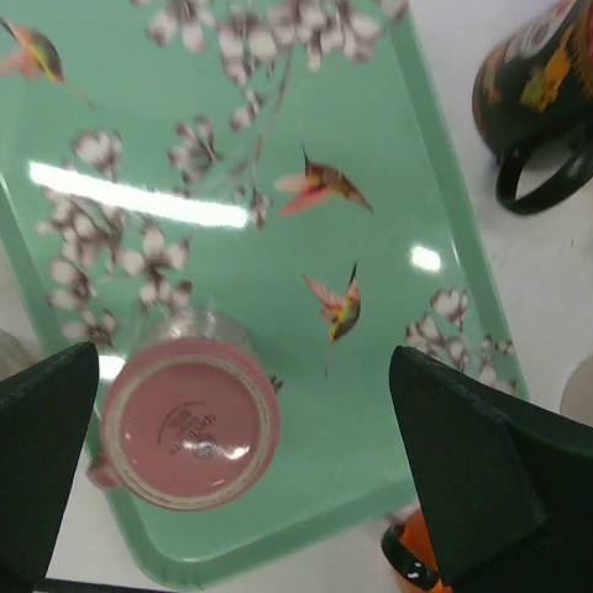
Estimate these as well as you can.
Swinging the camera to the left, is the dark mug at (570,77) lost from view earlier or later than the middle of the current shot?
Earlier.
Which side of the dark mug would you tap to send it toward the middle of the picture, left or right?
Right.
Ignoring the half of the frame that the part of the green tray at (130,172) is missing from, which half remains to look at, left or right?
Left.
